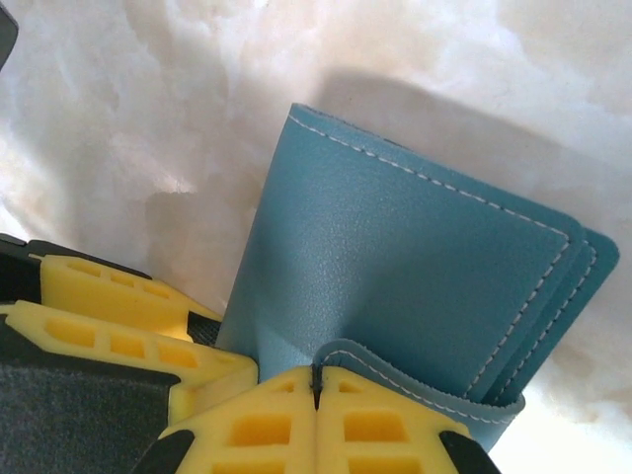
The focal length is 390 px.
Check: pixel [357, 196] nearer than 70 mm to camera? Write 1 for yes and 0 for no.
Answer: 0
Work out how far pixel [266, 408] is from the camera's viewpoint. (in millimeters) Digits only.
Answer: 71
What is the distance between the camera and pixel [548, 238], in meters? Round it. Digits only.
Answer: 0.07
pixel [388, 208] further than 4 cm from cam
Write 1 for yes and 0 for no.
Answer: 1
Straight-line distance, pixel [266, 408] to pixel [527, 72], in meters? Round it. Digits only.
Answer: 0.09
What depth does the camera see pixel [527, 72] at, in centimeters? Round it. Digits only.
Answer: 9
